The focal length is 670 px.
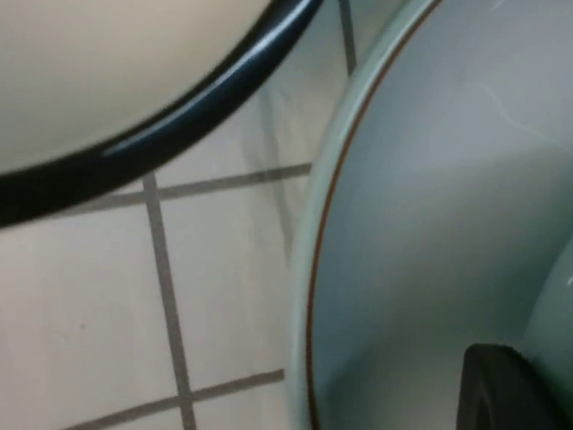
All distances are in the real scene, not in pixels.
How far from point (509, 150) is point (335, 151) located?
3.8cm

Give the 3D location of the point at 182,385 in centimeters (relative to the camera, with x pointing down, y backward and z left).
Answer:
(3.2, -12.7, 2.0)

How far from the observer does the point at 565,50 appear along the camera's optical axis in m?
0.135

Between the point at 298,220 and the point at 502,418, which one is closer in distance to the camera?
the point at 502,418

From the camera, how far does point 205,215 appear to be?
127 millimetres

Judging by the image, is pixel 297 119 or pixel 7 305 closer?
pixel 7 305

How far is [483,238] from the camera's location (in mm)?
134

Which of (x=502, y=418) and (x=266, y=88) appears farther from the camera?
(x=266, y=88)

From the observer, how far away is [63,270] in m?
0.117

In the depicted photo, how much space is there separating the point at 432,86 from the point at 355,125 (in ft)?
0.058

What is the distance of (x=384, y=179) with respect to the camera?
12.6 cm

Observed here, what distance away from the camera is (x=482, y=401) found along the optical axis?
0.102 metres

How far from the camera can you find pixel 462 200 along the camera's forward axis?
132mm

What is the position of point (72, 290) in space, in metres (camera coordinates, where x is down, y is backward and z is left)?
(0.013, -0.118, 0.038)

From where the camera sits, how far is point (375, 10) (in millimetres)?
139

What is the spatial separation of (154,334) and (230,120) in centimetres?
4.3

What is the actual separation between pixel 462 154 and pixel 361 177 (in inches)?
0.87

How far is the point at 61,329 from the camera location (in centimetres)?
11.7

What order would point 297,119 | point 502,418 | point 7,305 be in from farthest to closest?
1. point 297,119
2. point 7,305
3. point 502,418

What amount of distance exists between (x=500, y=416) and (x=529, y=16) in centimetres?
7.9

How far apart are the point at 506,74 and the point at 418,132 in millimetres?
22

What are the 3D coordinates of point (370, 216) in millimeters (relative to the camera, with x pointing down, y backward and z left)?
(0, -126, -16)

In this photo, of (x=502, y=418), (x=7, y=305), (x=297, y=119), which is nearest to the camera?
(x=502, y=418)
